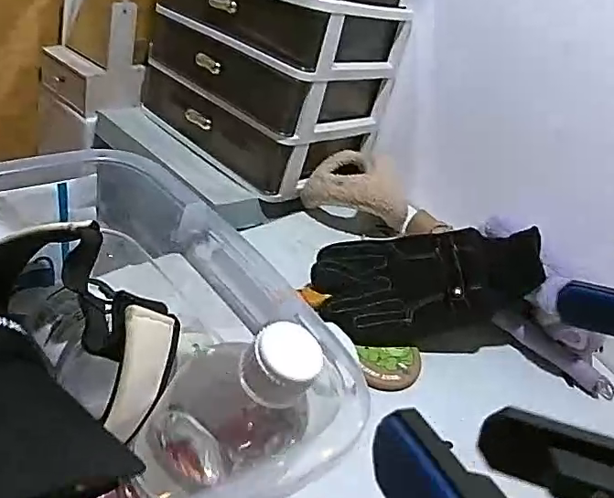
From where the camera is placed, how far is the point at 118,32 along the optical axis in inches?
32.47

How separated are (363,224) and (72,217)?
0.507m

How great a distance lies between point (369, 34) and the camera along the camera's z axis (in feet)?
2.393

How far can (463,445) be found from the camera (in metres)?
0.525

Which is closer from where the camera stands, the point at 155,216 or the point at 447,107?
the point at 155,216

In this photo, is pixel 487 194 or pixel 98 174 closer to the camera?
pixel 98 174

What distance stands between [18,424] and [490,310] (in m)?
0.526

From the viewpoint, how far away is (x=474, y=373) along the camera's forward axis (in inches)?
24.35

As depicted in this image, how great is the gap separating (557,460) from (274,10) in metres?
0.654

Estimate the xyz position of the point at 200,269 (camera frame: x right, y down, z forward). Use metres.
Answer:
(-0.065, 0.012, 0.341)

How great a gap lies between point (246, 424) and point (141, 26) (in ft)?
2.631

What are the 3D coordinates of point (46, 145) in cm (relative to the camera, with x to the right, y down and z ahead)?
(-49.6, -20.5, 99.2)

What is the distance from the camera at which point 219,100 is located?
0.771 meters

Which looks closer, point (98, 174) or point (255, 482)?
point (255, 482)

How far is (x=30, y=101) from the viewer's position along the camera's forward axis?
961 mm

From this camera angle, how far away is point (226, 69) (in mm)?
750

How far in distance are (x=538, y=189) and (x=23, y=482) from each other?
718 millimetres

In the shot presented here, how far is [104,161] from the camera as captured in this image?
36.0cm

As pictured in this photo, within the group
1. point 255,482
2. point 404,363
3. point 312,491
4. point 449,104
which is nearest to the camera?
point 255,482

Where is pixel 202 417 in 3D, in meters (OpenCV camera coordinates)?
(-0.047, 0.081, 0.258)

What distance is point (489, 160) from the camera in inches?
30.20

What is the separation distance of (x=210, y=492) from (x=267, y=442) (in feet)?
0.157

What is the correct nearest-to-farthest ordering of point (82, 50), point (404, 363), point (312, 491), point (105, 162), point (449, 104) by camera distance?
point (105, 162), point (312, 491), point (404, 363), point (449, 104), point (82, 50)
